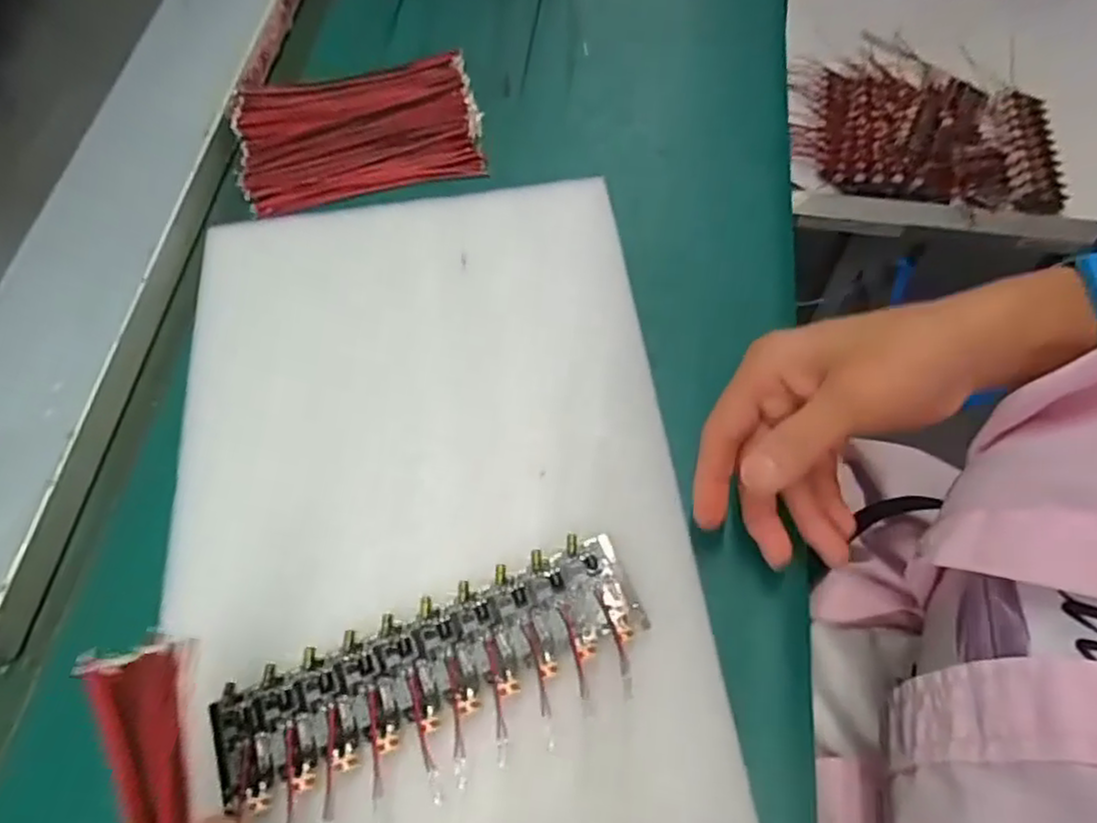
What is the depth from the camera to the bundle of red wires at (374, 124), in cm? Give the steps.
Edges: (240, 161), (481, 118)
True span across the view ≈ 14.4 cm
Span in pixels = sqrt((481 - 240)^2 + (161 - 118)^2) = 245 px
Focal length ≈ 680 px
Depth = focal length * true span / span in pixels = 680 * 14.4 / 245 = 40.0 cm
